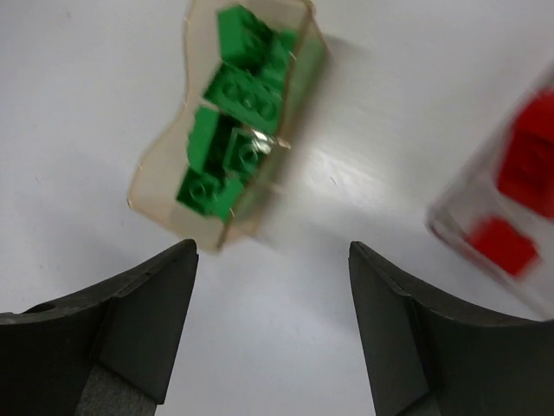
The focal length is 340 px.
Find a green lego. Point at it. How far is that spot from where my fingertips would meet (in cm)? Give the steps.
Where the fingertips would meet: at (271, 249), depth ≈ 14.9 cm
Green lego: at (245, 36), depth ≈ 21.6 cm
Ahead = object depth − fingertip depth = 21.6 − 14.9 = 6.7 cm
Right of the fingertips ≈ -1.9 cm
Down from the fingertips ≈ -12.7 cm
Straight-line distance = √(ahead² + right² + down²) = √(6.7² + (-1.9)² + (-12.7)²) = 14.5 cm
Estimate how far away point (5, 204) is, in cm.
37.0
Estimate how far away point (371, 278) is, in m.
0.108
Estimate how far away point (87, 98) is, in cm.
32.3
